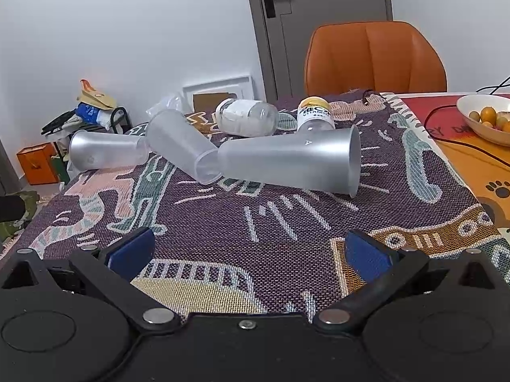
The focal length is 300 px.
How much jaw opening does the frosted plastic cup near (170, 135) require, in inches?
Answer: roughly 2.5 inches
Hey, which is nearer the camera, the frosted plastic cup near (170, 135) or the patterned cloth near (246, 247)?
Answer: The patterned cloth is nearer the lens.
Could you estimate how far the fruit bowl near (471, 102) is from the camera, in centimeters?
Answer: Looks like 45.0 centimeters.
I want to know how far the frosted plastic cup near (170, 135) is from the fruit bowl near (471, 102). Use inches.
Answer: ~21.9 inches
